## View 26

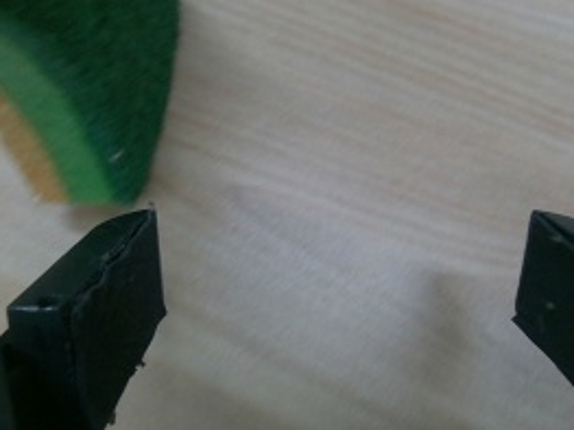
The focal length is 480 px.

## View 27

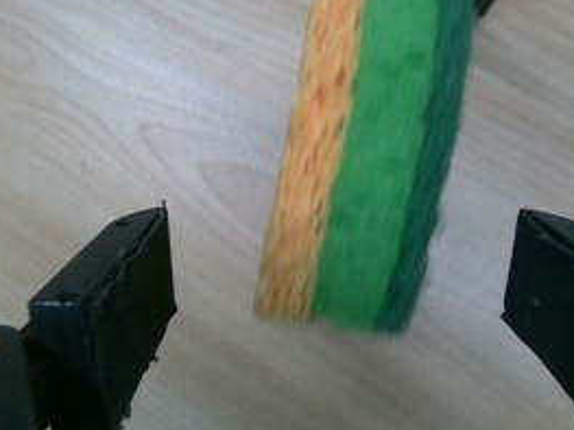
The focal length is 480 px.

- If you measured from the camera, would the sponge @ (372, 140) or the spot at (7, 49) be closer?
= sponge @ (372, 140)
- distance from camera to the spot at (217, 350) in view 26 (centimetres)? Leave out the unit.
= 12.1
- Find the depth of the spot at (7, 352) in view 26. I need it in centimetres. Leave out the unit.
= 6.5
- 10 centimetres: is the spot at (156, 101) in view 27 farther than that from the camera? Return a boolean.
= true
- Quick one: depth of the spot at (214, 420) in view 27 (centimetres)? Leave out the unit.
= 16.2
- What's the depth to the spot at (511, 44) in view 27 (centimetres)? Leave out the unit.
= 17.9
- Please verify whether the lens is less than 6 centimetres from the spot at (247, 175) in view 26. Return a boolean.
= false
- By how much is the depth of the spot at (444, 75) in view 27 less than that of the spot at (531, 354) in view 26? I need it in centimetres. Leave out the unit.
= 4.6
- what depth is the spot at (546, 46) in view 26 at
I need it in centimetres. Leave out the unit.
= 14.6
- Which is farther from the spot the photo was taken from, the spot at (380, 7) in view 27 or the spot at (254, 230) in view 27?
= spot at (254, 230) in view 27
